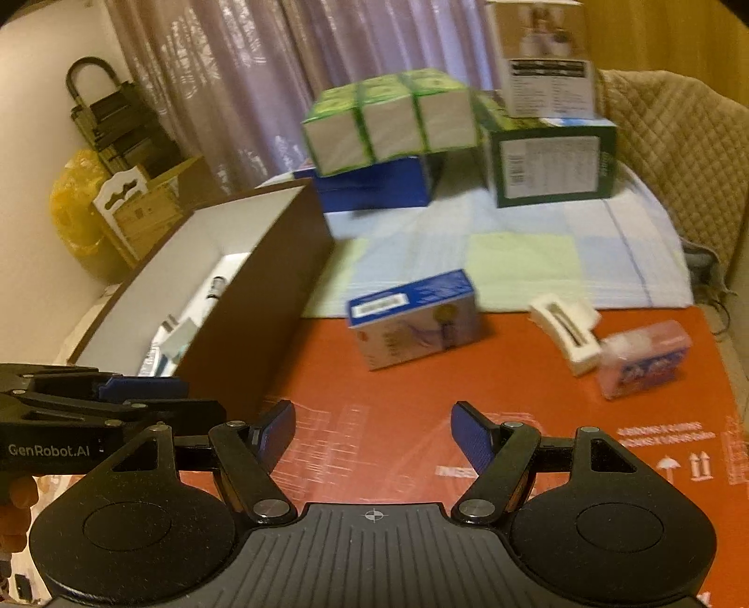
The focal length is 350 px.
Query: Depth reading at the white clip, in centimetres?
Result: 30.4
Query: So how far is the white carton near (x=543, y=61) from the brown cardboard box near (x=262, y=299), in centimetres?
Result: 47.7
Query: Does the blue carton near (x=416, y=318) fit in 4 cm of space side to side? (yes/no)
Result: no
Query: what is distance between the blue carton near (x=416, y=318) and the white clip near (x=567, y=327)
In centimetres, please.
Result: 15.0
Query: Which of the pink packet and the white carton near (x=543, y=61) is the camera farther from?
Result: white carton
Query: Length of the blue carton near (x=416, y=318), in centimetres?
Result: 11.4
